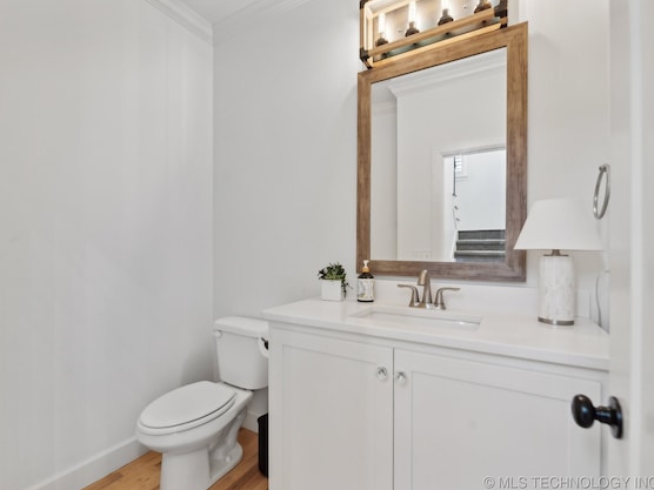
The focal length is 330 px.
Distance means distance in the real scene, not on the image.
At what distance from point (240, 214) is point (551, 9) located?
181 centimetres

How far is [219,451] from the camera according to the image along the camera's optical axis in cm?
172

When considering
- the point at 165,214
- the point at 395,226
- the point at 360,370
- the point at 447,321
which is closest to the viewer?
the point at 360,370

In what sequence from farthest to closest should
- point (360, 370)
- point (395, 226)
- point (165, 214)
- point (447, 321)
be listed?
1. point (165, 214)
2. point (395, 226)
3. point (447, 321)
4. point (360, 370)

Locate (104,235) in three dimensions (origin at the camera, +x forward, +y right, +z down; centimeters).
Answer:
(168, -116, -5)

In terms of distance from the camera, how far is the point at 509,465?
2.94 ft

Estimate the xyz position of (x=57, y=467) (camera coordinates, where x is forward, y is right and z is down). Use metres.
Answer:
(1.47, -1.24, 1.02)

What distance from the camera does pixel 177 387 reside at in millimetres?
2013

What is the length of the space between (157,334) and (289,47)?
187cm

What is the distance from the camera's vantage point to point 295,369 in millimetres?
1268

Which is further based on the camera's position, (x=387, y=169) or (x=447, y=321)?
(x=387, y=169)

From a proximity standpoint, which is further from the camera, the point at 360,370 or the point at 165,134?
the point at 165,134

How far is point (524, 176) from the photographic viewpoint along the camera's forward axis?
130 cm

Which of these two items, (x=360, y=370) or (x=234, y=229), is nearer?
(x=360, y=370)

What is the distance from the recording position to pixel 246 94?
2.12 m

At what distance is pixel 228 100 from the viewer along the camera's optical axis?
86.8 inches

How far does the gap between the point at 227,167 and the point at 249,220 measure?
1.37 feet

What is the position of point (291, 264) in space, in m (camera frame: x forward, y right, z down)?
(1.93, -0.21, 0.12)

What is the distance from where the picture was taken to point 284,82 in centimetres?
197

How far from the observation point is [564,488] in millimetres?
839

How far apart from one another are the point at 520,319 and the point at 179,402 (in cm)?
155

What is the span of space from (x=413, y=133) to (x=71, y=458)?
223 centimetres

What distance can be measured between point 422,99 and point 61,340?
202 centimetres
